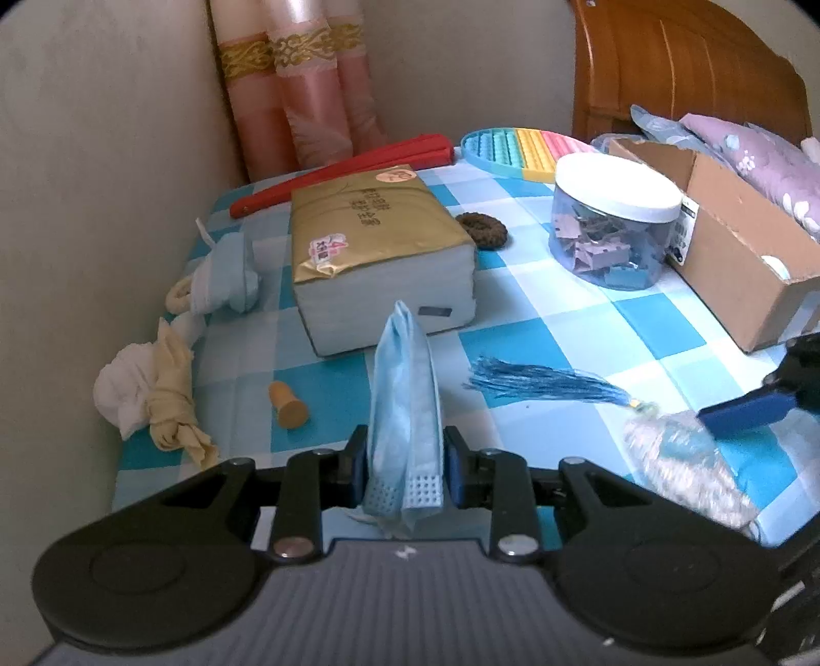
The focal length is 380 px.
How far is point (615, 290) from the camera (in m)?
0.243
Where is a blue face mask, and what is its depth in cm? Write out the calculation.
Pixel: (405, 449)
Edge pixels: (370, 412), (440, 418)
Span in the image = sqrt((440 - 370)^2 + (418 - 412)^2) = 70 px
Actual span ≈ 2.5 cm
Depth = focal length * actual span / span in the image = 380 * 2.5 / 70 = 13.6 cm
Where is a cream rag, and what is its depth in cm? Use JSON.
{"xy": [169, 403], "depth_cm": 17.5}
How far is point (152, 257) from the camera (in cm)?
26.8
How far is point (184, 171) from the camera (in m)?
0.341
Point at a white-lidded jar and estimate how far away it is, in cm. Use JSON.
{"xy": [616, 209], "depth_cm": 20.4}
